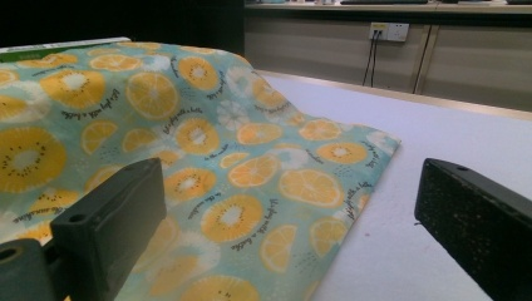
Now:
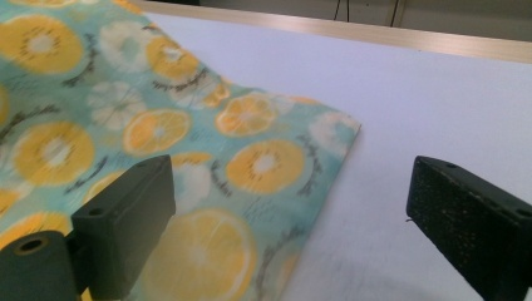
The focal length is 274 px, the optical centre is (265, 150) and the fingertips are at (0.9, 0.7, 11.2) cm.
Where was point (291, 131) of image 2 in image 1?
[354, 138]
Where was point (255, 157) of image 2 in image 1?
[333, 149]
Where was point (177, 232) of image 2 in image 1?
[292, 177]
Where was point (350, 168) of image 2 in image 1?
[396, 162]
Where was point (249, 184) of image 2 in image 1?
[333, 159]
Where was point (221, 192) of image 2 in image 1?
[315, 161]
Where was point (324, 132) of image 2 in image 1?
[377, 140]
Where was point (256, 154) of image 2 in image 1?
[333, 148]
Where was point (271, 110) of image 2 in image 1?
[338, 128]
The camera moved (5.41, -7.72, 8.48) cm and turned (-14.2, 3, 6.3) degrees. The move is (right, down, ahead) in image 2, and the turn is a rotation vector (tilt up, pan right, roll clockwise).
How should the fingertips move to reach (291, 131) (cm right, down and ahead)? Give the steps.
Match in image 1: (354, 138)
Lens distortion: small
With the camera's turn undone = (354, 138) rotated by (14.2, -3, -6.3) degrees = (336, 59)
Shift in y = 59 - 131 = -72 px
Pixels from centre = 59 - 150 = -91 px
Depth = (focal length * move down - pixels from centre * move ahead) / shift = (274 * (-7.72) - (-91) * 8.48) / (-72) = (-2115.28 - (-771.68)) / (-72) = -1343.6 / (-72) = 18.7 cm
Right of the camera = (x - centre x) * depth / focal length = (291 - 265) * 18.7 / 274 = 1.8 cm
Down from the camera = (y - centre y) * depth / focal length = (131 - 150) * 18.7 / 274 = -1.3 cm
From the fingertips = (right, down, depth) - fingertips = (1.8, -1.3, 18.7) - (0.9, 0.7, 11.2) = (0.9, -2.0, 7.5) cm
Would the fingertips close on that exact spot? no
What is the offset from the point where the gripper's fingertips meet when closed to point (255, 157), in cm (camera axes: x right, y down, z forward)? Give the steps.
Match in image 1: (333, 149)
Lens distortion: small
With the camera's turn undone = (333, 149) rotated by (14.2, -3, -6.3) degrees = (316, 73)
Shift in y = 73 - 157 = -84 px
Pixels from centre = 73 - 150 = -77 px
Depth = (focal length * move down - pixels from centre * move ahead) / shift = (274 * (-7.72) - (-77) * 8.48) / (-84) = (-2115.28 - (-652.96)) / (-84) = -1462.32 / (-84) = 17.4 cm
Right of the camera = (x - centre x) * depth / focal length = (255 - 265) * 17.4 / 274 = -0.6 cm
Down from the camera = (y - centre y) * depth / focal length = (157 - 150) * 17.4 / 274 = 0.4 cm
From the fingertips = (right, down, depth) - fingertips = (-0.6, 0.4, 17.4) - (0.9, 0.7, 11.2) = (-1.5, -0.3, 6.2) cm
Would the fingertips close on that exact spot? no
